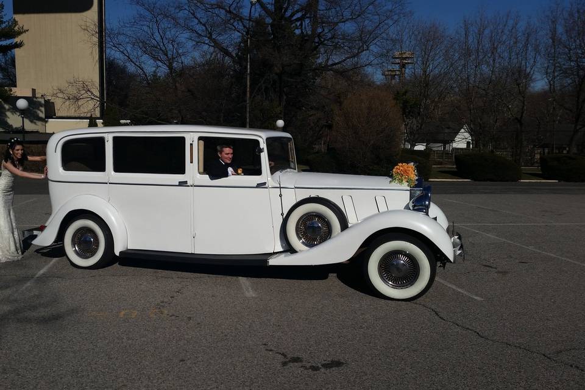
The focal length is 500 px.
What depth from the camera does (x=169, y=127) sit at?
20.2ft

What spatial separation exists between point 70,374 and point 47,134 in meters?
31.7

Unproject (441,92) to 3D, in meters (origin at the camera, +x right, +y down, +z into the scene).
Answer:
(11.20, -7.72, 37.81)

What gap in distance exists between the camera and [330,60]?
99.7ft

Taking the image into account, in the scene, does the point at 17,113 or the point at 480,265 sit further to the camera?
the point at 17,113

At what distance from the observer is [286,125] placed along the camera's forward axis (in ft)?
98.8

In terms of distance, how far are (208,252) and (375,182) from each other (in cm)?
221

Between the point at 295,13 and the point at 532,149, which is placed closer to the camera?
the point at 295,13

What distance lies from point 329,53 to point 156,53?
447 inches

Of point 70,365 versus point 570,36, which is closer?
point 70,365

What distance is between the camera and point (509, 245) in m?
8.66

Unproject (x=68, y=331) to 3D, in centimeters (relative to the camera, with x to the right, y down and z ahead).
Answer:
(-199, 121, 447)

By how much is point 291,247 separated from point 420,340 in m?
1.93

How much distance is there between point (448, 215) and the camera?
12312mm

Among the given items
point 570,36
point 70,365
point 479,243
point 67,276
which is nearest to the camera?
point 70,365

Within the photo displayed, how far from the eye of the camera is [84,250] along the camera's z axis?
6.48 metres

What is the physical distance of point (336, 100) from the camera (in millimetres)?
30188

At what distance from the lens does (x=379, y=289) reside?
5.48m

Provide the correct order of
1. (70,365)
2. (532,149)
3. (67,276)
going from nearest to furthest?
(70,365) → (67,276) → (532,149)

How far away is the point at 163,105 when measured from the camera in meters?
19.3

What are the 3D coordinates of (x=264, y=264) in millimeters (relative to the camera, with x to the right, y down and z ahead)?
(-321, 783, 5691)

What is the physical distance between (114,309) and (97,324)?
43cm

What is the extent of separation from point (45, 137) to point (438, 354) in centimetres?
3178
